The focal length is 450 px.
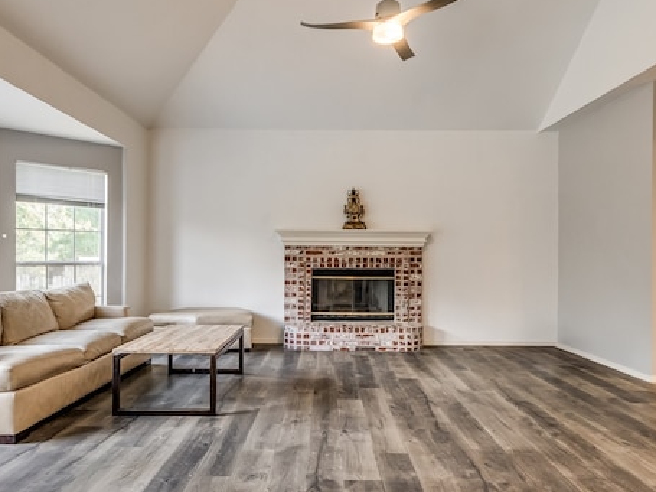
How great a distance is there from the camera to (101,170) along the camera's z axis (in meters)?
5.65

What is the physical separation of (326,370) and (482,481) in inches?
101

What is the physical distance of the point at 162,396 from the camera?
12.2 ft

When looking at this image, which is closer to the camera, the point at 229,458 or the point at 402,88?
the point at 229,458

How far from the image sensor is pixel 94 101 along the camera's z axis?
488 cm

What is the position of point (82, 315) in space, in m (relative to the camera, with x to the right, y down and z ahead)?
(-2.51, 0.72, 4.70)

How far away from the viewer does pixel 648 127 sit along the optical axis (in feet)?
13.9

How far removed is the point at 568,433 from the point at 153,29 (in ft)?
15.8

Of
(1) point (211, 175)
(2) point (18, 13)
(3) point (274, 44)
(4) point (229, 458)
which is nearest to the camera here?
(4) point (229, 458)

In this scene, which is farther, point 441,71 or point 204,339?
point 441,71

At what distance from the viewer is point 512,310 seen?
235 inches

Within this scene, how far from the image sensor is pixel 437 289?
237 inches

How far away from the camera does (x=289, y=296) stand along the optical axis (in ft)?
19.5

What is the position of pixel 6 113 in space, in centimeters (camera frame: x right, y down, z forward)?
(-302, -124, 443)

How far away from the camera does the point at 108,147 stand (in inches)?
223

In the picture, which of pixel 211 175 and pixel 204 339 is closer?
pixel 204 339

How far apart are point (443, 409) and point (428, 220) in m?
3.18

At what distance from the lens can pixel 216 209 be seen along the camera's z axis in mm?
6171

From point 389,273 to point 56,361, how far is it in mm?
3931

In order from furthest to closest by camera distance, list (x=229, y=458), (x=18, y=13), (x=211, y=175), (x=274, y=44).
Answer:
1. (x=211, y=175)
2. (x=274, y=44)
3. (x=18, y=13)
4. (x=229, y=458)

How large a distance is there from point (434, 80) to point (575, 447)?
4.22m

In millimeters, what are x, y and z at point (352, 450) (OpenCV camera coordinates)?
(146, 1205, 2613)

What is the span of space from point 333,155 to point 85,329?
361 centimetres
